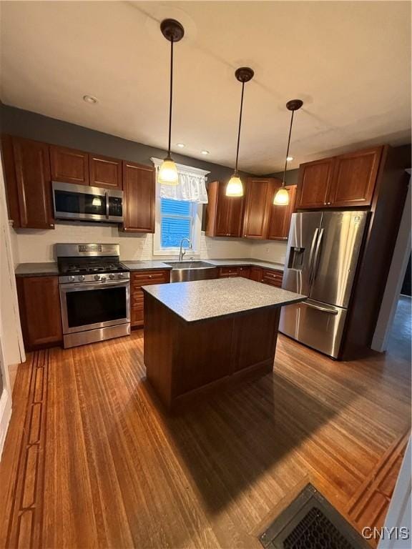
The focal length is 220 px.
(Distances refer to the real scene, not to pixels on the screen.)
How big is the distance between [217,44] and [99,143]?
2155 millimetres

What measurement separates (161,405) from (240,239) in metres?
3.63

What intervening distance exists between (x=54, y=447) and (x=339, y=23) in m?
3.19

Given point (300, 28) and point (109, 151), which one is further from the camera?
point (109, 151)

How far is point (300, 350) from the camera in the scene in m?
3.05

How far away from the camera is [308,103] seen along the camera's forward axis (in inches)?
78.7

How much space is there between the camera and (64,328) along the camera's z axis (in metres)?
2.62

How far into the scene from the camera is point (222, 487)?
1.33 metres

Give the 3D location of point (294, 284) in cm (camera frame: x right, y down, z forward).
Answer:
(129, 15, 317)

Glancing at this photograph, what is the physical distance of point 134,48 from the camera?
153 centimetres

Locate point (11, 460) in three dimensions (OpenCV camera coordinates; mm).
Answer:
(-1256, 1205, 1407)

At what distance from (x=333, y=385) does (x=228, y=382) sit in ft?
3.88

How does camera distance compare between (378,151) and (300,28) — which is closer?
(300,28)

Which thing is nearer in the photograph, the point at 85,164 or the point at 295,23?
the point at 295,23

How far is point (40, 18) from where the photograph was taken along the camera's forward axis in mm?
1338

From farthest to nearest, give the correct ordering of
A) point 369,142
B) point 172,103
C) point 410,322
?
point 410,322, point 369,142, point 172,103

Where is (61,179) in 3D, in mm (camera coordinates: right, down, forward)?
(-1747, -1143, 2625)

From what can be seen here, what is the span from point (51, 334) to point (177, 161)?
3.10 m

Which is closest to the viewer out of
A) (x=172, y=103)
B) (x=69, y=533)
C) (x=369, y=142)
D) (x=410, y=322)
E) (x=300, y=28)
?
(x=69, y=533)

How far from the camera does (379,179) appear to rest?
2398mm

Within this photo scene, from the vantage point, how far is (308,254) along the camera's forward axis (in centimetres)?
296

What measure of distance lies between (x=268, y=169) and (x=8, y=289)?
171 inches

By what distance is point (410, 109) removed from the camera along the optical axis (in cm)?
193
